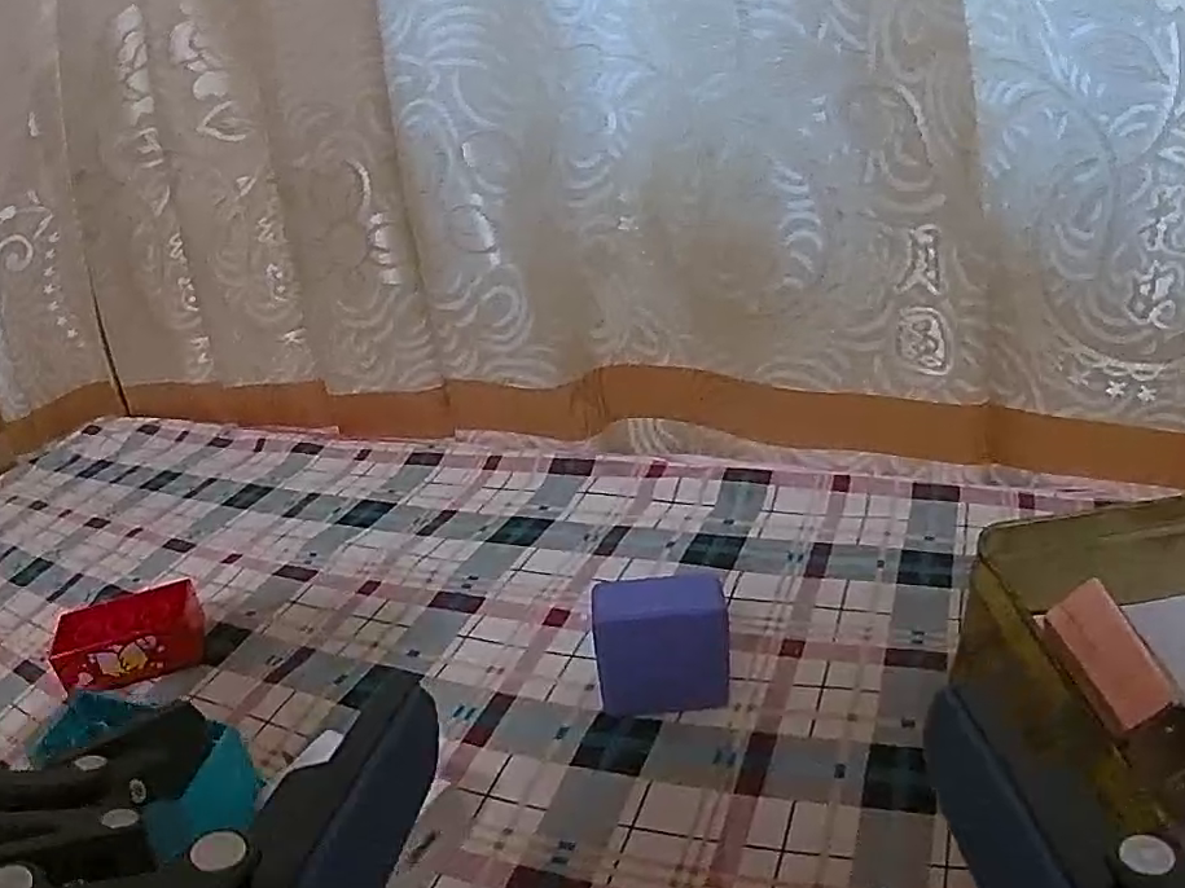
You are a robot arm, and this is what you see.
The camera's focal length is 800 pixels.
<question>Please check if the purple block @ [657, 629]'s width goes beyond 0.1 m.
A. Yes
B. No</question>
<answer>B. No</answer>
